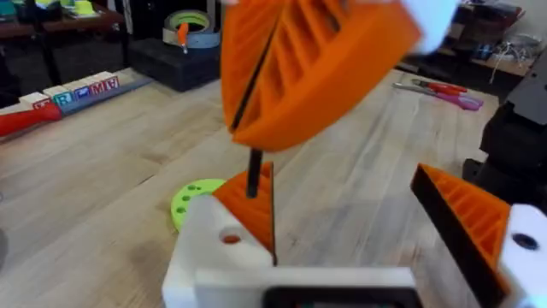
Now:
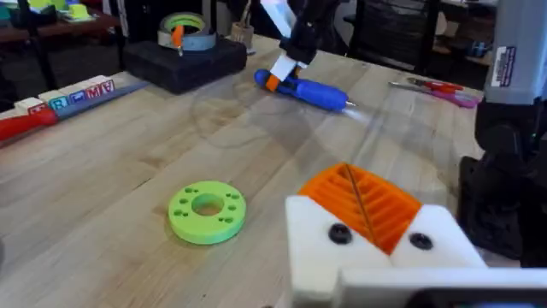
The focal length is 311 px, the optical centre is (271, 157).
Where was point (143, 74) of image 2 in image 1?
[147, 70]
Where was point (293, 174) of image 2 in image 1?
[296, 173]
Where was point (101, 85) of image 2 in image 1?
[105, 82]
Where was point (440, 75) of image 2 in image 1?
[444, 77]
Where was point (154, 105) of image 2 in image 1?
[157, 102]
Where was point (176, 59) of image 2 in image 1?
[181, 56]
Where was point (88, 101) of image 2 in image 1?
[92, 97]
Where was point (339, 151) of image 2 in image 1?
[342, 152]
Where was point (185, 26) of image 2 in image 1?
[189, 24]
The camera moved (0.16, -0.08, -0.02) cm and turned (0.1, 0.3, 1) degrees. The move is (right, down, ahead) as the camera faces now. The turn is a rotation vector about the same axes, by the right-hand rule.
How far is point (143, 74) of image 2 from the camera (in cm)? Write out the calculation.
Match in image 1: (147, 70)
Lens distortion: small
Without the rotation = (147, 70) rotated by (-0.1, -0.3, -1) degrees = (144, 73)
Disparity in x = 144 - 143 = 1 px, too small to triangulate
Depth ≈ 65.4 cm
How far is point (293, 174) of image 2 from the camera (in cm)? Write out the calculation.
Match in image 1: (296, 173)
Lens distortion: small
Without the rotation = (296, 173) rotated by (-0.1, -0.3, -1) degrees = (295, 173)
Disparity in x = 295 - 293 = 2 px, too small to triangulate
Depth ≈ 46.1 cm
